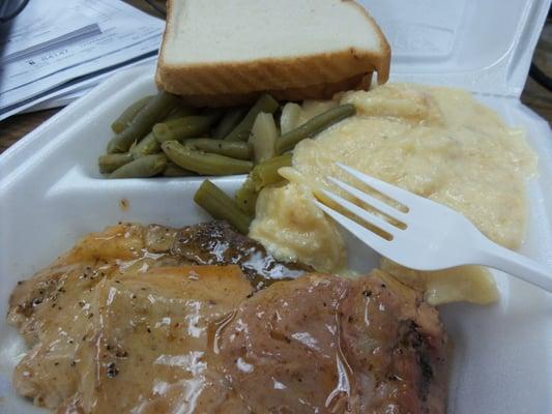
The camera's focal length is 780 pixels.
- Quick check: width of the green bean near (204, 160), in inches?
- 0.3 inches
- Length of the straight line joining the green bean near (204, 160) and the cooked green bean pile near (213, 147), in inches?
- 0.4 inches
- The length of the green bean near (204, 160) is what, in inches?
- 1.3 inches
- Give an estimate of the overall length of the cooked green bean pile. Measure in inches.
- 4.0 inches
